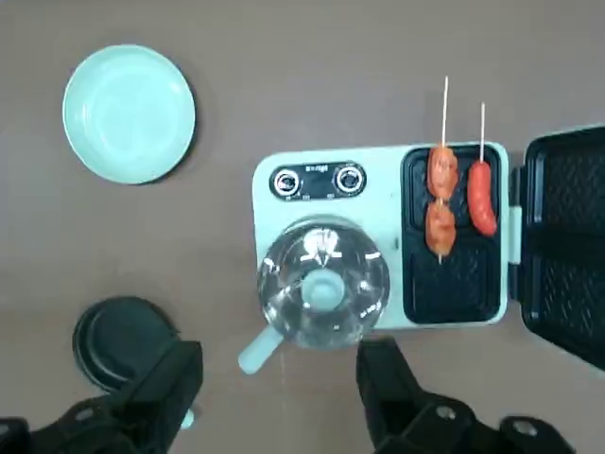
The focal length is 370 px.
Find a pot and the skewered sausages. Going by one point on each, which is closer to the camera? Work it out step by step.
Pot: pixel (322, 284), depth: about 40.4 cm
Skewered sausages: pixel (440, 227), depth: about 48.7 cm
Comparison: 40.4 < 48.7
Closer to the camera: pot
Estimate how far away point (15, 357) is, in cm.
61.3
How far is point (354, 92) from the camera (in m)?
0.544
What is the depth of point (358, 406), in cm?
60.3
